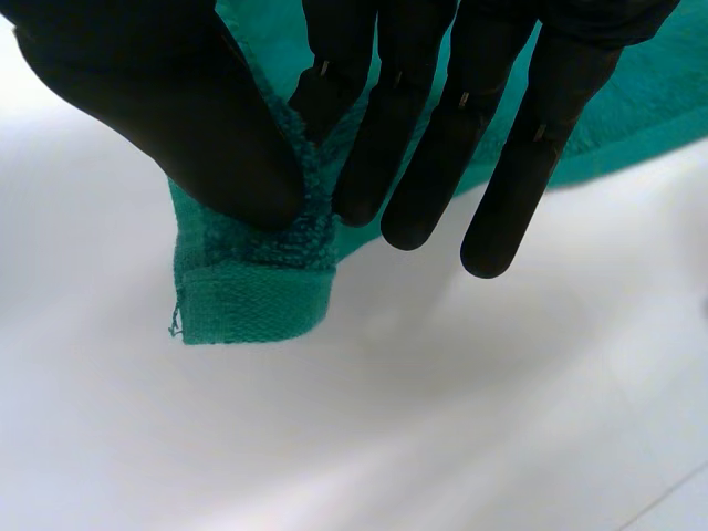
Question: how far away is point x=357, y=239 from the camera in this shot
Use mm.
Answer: ~216 mm.

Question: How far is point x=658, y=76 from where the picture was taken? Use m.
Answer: ~0.240 m.

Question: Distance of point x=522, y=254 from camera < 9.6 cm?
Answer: No.

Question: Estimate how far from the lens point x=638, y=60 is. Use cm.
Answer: ~24.0 cm.

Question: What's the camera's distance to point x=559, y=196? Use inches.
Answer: ~9.1 in.

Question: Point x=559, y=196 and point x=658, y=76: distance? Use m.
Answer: ~0.091 m.

